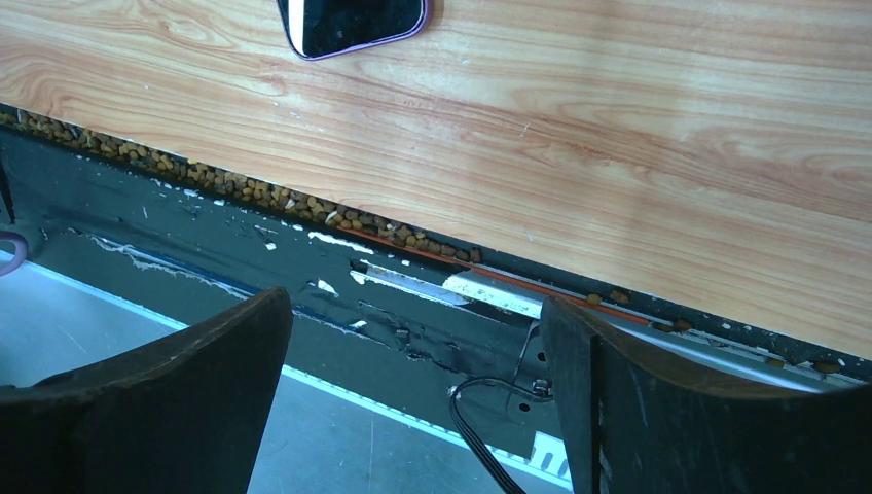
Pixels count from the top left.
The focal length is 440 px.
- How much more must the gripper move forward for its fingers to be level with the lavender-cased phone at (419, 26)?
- Approximately 10.4 centimetres
